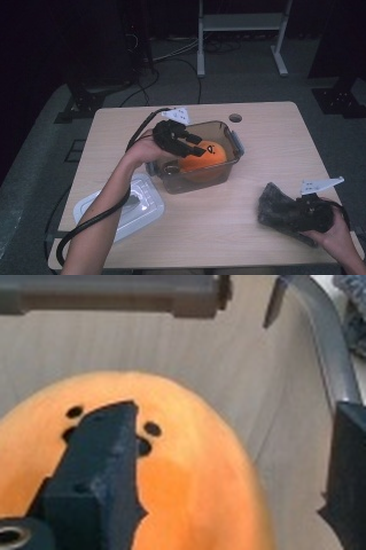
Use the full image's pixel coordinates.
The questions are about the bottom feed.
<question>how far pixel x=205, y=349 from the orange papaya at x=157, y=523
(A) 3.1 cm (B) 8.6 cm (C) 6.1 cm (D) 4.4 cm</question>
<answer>B</answer>
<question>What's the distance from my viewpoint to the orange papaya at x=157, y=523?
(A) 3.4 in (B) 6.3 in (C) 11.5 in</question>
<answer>B</answer>
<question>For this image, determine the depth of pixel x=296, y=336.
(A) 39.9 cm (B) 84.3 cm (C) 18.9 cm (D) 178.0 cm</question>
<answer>C</answer>
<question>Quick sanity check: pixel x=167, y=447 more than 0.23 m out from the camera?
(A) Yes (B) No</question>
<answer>B</answer>
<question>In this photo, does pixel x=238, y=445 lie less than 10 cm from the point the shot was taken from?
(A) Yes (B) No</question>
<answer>B</answer>
